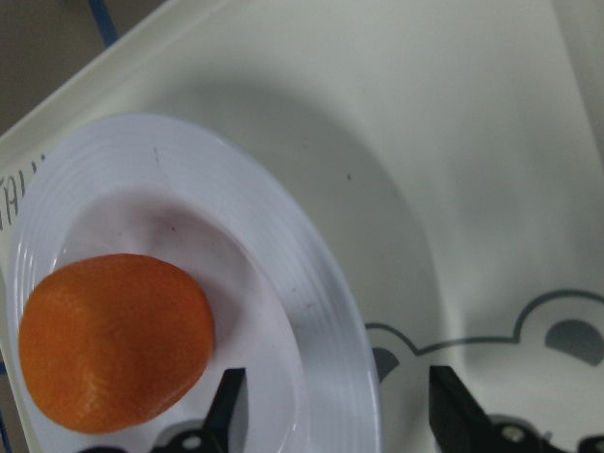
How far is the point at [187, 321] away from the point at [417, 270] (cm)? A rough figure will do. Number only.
10
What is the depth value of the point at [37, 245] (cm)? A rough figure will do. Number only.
23
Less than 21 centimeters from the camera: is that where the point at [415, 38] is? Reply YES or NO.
YES.
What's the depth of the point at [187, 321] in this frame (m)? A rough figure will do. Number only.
0.19
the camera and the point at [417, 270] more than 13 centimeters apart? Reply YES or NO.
YES.
